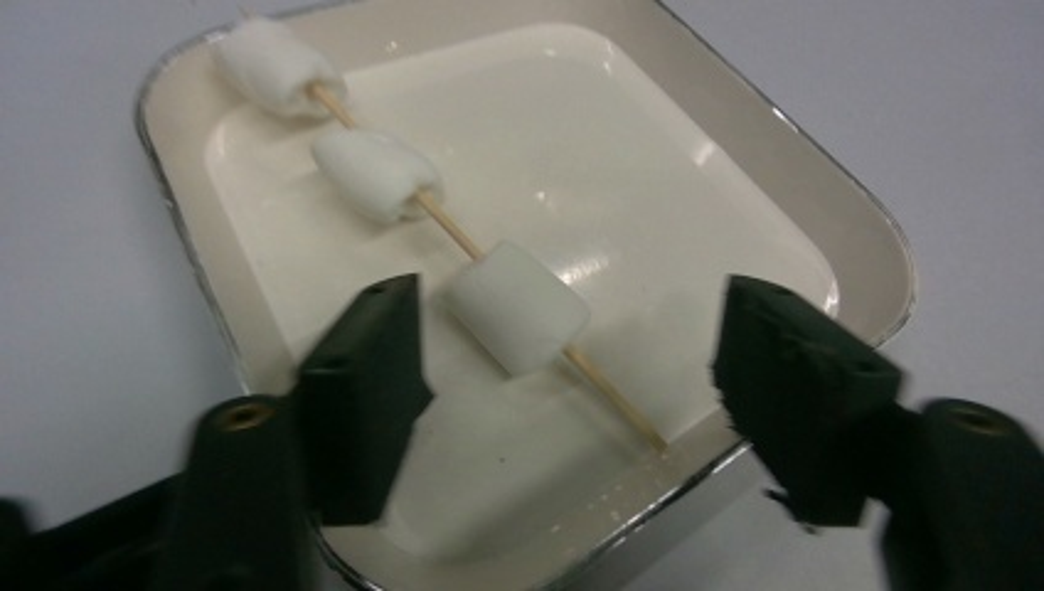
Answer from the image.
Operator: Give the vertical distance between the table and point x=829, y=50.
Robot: Approx. 0.0 cm.
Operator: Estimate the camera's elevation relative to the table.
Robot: Approx. 11.4 cm.
